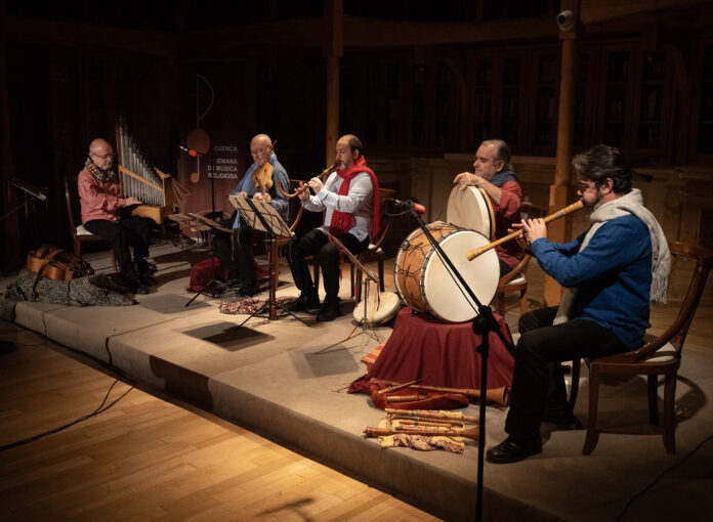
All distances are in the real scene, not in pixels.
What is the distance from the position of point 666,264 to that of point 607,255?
299 mm

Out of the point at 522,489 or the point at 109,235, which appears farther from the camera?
the point at 109,235

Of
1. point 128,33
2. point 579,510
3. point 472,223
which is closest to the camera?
point 579,510

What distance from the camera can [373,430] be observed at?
321 cm

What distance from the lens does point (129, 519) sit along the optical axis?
9.45 feet

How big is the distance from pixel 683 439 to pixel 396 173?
18.6 feet

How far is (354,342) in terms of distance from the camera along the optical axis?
4605mm

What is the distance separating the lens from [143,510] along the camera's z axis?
295cm

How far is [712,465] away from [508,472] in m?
0.87

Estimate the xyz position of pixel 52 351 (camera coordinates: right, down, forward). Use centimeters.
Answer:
(-219, 65, 505)

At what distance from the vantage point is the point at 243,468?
3.32 metres

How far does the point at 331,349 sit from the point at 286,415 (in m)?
0.94

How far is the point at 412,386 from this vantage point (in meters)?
3.56

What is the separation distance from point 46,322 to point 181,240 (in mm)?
3062

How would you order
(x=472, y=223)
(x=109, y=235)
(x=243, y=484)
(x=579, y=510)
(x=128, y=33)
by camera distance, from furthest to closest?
(x=128, y=33), (x=109, y=235), (x=472, y=223), (x=243, y=484), (x=579, y=510)

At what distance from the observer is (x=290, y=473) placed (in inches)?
129

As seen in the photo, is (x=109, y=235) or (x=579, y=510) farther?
(x=109, y=235)

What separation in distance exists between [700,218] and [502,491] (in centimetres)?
425

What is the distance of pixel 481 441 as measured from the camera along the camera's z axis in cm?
239

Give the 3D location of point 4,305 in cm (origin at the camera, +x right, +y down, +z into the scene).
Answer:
(-289, 37, 574)

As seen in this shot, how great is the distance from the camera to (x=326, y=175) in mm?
5242

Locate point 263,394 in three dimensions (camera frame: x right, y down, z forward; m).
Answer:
(-0.50, 0.72, 3.76)
